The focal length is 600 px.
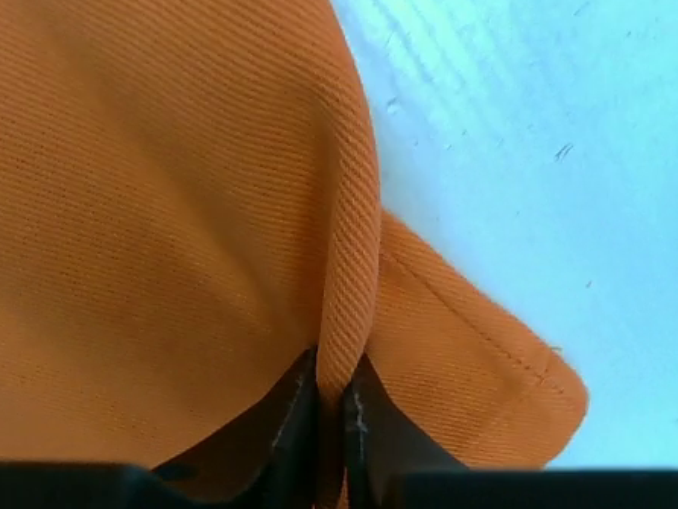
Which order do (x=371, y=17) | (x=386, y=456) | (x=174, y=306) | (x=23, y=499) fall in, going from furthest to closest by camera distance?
(x=174, y=306), (x=371, y=17), (x=386, y=456), (x=23, y=499)

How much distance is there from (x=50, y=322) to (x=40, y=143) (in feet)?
0.132

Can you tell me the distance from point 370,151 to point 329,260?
0.023m

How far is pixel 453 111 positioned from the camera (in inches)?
4.85

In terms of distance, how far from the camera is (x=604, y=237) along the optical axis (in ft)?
0.461

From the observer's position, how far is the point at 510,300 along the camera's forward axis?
14.6 cm

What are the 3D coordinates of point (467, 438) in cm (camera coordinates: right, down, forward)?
(3.4, 4.9, 15.4)

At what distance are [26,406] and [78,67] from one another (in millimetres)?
79

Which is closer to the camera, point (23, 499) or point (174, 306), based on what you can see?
point (23, 499)

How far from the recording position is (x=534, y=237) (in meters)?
0.138

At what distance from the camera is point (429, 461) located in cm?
8.0

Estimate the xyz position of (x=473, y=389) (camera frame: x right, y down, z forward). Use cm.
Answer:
(3.5, 3.5, 15.0)

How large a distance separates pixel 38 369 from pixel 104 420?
0.78 inches

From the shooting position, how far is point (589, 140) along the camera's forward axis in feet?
0.424

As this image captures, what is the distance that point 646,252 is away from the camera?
0.144 metres

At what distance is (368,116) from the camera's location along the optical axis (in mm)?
116

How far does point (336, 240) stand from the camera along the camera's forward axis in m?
0.120

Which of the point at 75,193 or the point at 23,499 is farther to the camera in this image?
the point at 75,193

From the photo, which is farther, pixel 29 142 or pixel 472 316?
pixel 472 316

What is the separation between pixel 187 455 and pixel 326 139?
6.4 centimetres

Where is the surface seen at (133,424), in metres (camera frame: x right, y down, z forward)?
(-0.051, 0.042, 0.146)

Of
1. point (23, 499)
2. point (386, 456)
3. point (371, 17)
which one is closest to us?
point (23, 499)
